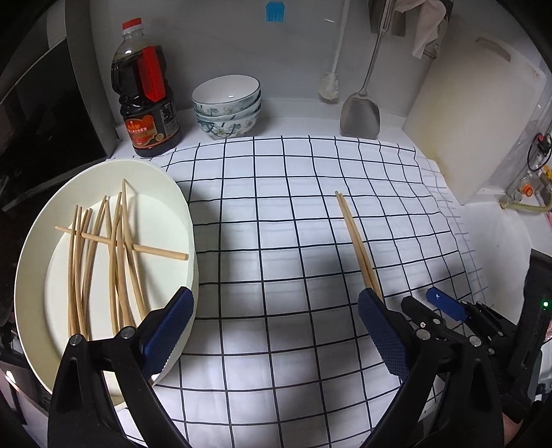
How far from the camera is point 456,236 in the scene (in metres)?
0.280

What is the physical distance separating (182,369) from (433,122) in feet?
2.095

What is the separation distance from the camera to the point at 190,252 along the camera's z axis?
15.0 cm

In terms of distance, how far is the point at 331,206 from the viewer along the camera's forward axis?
0.287m

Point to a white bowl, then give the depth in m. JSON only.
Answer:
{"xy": [179, 192], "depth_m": 0.178}

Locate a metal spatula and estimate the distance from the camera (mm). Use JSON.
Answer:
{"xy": [361, 114], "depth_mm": 332}

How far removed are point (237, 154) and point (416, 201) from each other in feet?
1.030

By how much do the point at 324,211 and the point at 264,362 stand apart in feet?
0.663

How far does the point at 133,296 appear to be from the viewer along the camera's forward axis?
0.178m

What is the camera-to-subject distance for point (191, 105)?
35.4 cm

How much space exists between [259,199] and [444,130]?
17.49 inches

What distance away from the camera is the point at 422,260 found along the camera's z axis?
0.830ft

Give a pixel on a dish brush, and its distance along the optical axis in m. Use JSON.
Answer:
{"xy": [331, 86], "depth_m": 0.350}

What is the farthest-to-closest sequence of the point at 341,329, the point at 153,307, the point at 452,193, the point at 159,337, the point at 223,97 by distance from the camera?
1. the point at 452,193
2. the point at 223,97
3. the point at 341,329
4. the point at 153,307
5. the point at 159,337

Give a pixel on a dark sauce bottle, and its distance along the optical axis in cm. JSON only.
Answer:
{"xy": [145, 103], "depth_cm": 24.2}

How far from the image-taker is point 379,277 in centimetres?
23.7

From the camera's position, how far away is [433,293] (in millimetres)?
178

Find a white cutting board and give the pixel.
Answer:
[475,120]

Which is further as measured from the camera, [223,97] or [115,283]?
[223,97]

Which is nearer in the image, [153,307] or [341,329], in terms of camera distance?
[153,307]

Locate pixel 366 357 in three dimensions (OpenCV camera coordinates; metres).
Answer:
(0.098, 0.137, 0.185)

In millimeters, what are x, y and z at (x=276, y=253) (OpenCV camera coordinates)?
(1, 27, 244)
